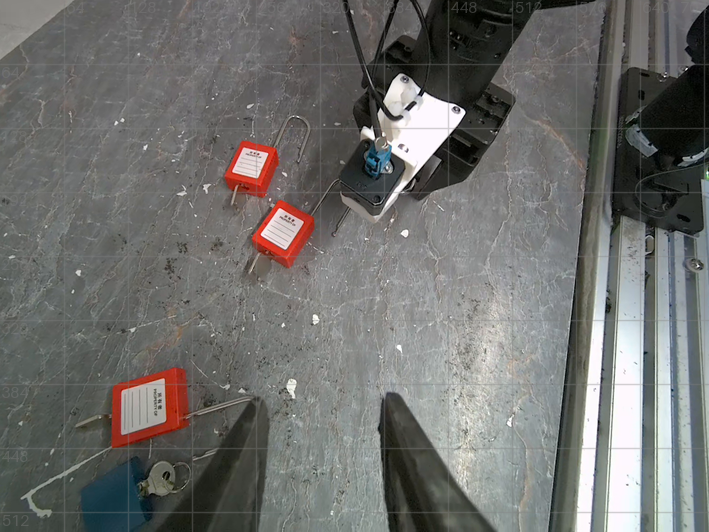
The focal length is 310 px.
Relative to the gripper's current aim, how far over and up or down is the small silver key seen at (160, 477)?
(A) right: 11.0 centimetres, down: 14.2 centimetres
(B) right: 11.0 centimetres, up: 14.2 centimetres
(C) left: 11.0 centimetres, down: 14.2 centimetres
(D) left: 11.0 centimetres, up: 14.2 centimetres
(C) left: 11.0 centimetres, down: 14.2 centimetres
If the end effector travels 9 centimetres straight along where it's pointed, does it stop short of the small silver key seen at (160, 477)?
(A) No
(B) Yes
(A) No
